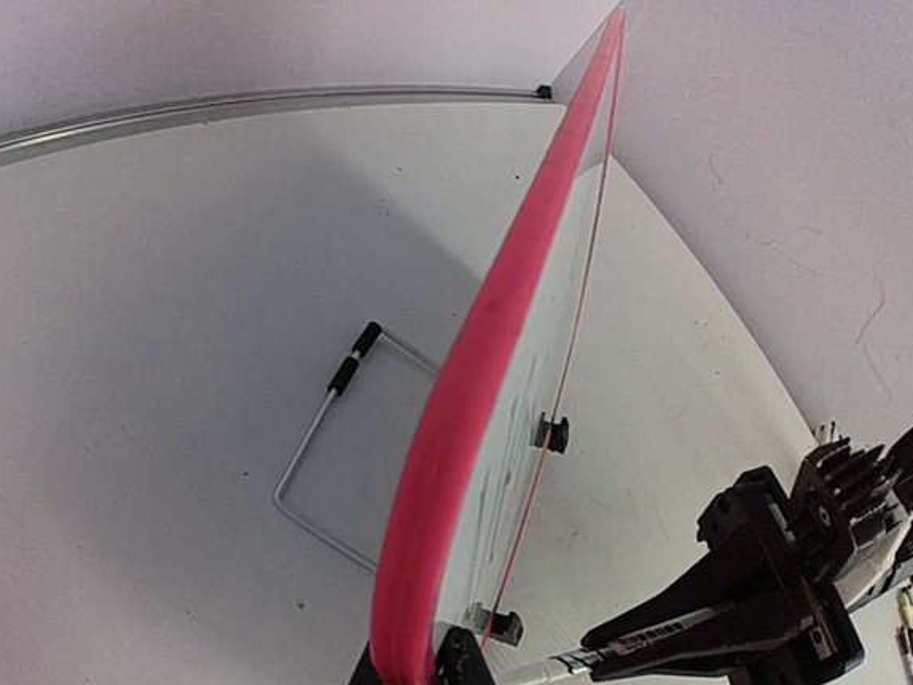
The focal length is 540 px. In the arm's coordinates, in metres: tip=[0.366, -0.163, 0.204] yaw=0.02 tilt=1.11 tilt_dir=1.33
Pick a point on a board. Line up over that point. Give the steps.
Board: pixel (448, 510)
Spot straight below the gripper: (247, 669)
Error right in the picture ≈ -0.022 m (measured in the arm's xy plane; from this camera angle, the point appears right of the landing spot)
Error up in the picture ≈ 0.009 m
Picture right, in the arm's axes = (cos(yaw), sin(yaw)) = (cos(0.02), sin(0.02)) = (1.000, 0.020)
Picture up, in the arm's axes = (-sin(yaw), cos(yaw)) = (-0.020, 1.000)
Move = error right × picture right + error up × picture up = -0.022 × (1.000, 0.020) + 0.009 × (-0.020, 1.000) = (-0.022, 0.009) m
New position = tip + move = (0.366, -0.163) + (-0.022, 0.009) = (0.344, -0.154) m
Length of the move = √((-0.022)² + 0.009²) = 0.024 m
Lined up before moving (within 0.02 m)? 0.024 ≥ 0.02, so no
